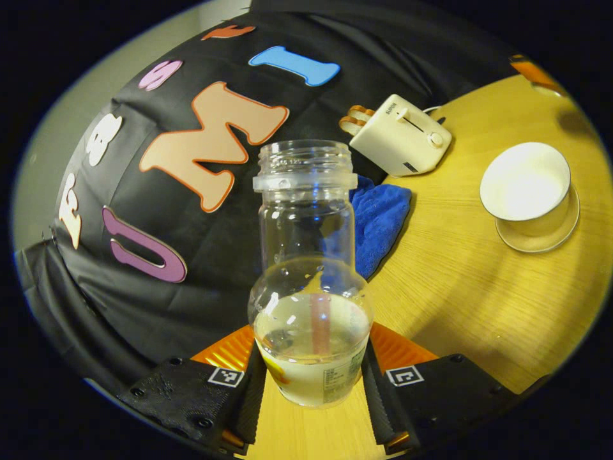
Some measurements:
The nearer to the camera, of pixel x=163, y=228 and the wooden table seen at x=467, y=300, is the wooden table seen at x=467, y=300.
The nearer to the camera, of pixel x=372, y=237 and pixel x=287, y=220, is pixel x=287, y=220.
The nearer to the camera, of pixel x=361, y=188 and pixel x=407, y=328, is pixel x=407, y=328.
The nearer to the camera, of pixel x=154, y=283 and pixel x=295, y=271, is pixel x=295, y=271.
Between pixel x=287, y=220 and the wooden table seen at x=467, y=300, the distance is 16.5 cm.
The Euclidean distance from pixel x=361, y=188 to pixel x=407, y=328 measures 39.3 cm.
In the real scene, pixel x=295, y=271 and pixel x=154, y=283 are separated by 66.3 cm, point to point.
